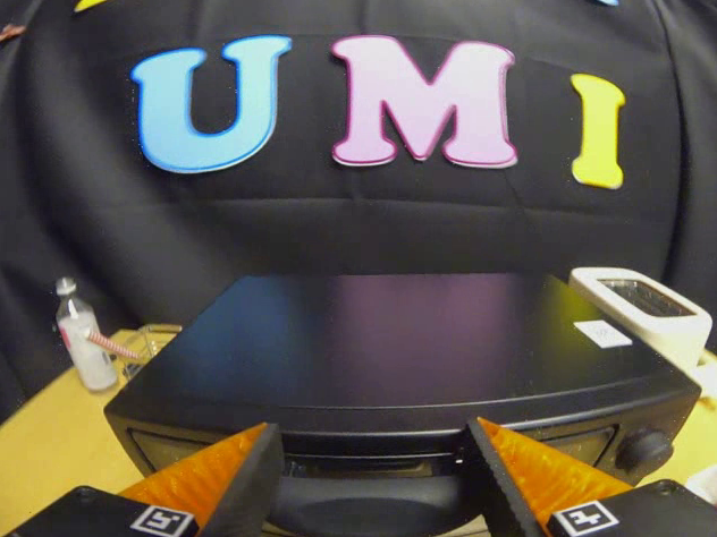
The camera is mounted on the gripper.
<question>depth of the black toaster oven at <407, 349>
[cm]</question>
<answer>The depth is 21.0 cm.</answer>
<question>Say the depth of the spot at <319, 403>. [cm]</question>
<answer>I'd say 16.0 cm.</answer>
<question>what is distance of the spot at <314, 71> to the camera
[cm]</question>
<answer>Somewhere near 63.0 cm.</answer>
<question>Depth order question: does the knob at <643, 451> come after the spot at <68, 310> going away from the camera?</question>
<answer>Nope.</answer>
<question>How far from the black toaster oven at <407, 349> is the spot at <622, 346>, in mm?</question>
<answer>Roughly 143 mm.</answer>
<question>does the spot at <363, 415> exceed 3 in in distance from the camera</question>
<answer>Yep.</answer>
